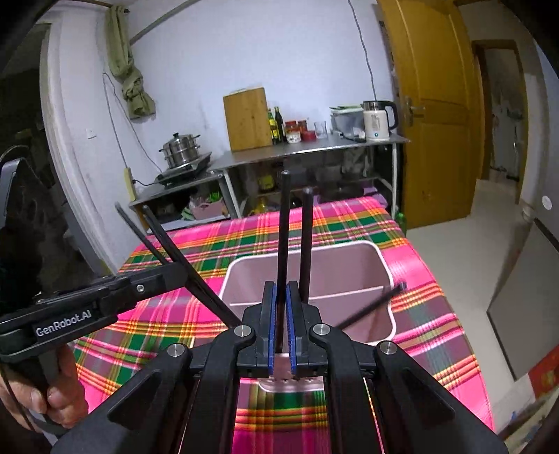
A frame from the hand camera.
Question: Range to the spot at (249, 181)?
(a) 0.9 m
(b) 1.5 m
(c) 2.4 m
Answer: (b) 1.5 m

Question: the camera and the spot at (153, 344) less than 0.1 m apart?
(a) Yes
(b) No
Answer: (b) No

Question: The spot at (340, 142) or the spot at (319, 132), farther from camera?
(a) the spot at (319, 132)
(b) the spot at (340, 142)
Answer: (a) the spot at (319, 132)

